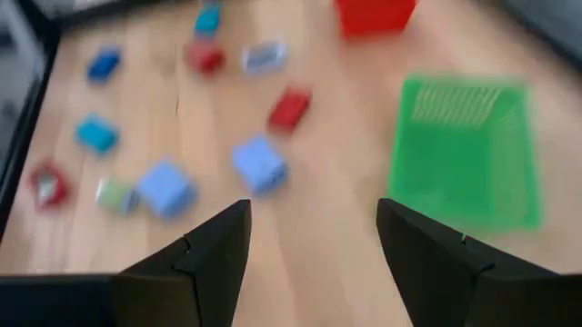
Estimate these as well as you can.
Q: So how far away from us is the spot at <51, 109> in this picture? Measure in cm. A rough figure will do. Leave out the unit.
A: 44
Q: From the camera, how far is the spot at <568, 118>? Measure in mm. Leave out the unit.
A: 300
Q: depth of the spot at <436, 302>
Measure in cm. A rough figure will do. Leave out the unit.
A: 7
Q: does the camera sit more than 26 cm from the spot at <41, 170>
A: Yes
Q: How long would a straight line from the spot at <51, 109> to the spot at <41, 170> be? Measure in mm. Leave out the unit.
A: 122
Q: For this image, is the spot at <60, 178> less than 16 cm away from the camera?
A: No
